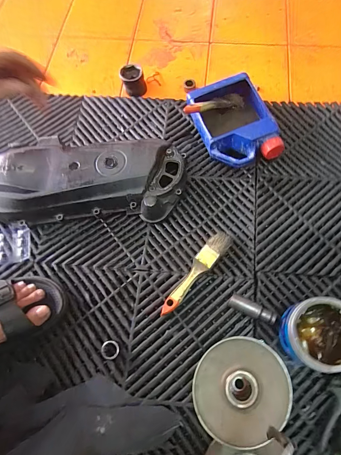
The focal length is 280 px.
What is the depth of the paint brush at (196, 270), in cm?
49.5
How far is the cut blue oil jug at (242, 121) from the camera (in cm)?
57.5
